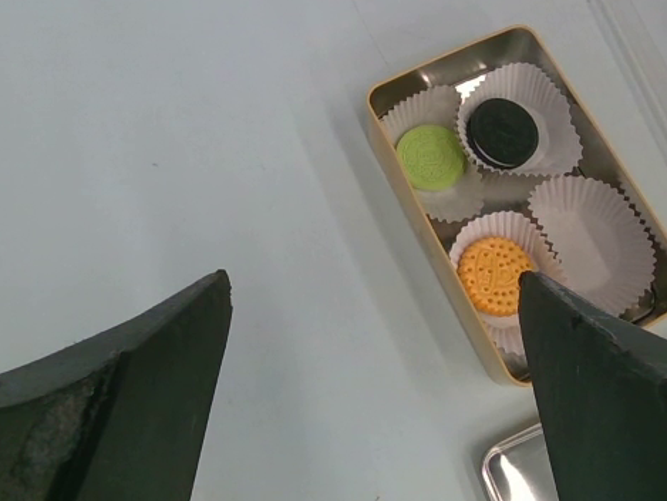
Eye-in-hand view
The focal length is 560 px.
**Question:** Report the depth value at the surface at (x=159, y=338).
**Answer:** 10.6 cm from the camera.

**Question:** Give the depth of the surface at (x=329, y=440) relative to the camera.
**Answer:** The depth is 32.5 cm.

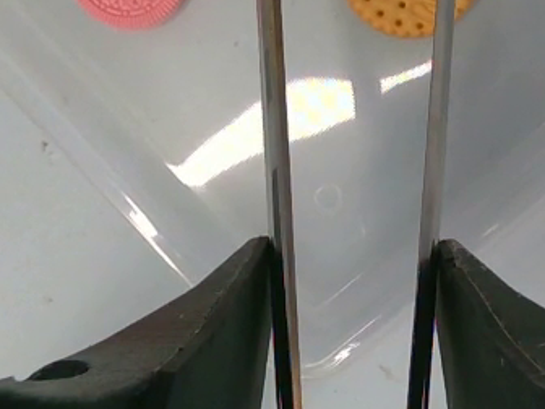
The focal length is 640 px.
**Question:** Report the depth value at the surface at (x=390, y=15).
**Answer:** 20.9 cm from the camera.

**Question:** Give the depth of the surface at (x=482, y=351) relative to the camera.
**Answer:** The depth is 9.0 cm.

